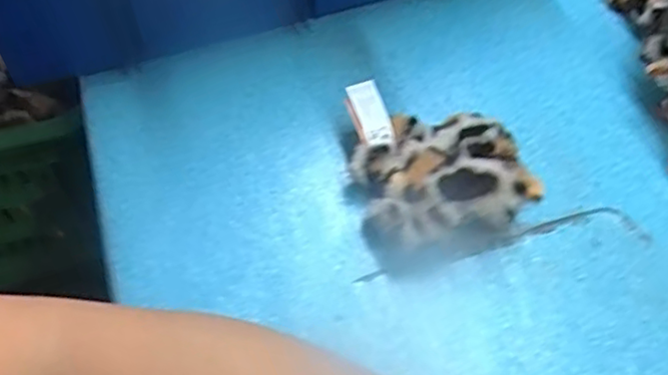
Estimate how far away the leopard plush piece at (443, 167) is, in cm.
41.6
